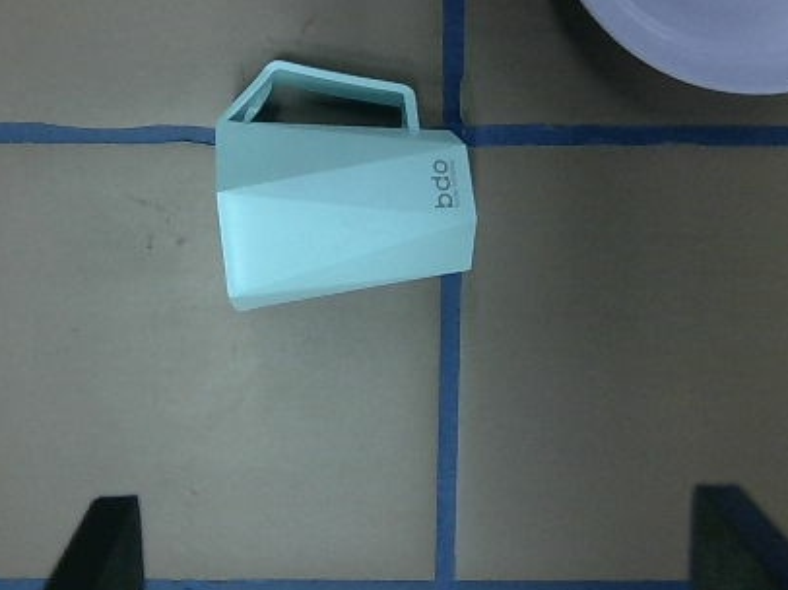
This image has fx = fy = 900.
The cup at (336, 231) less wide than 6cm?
no
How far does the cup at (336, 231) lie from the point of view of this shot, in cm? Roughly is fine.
37cm
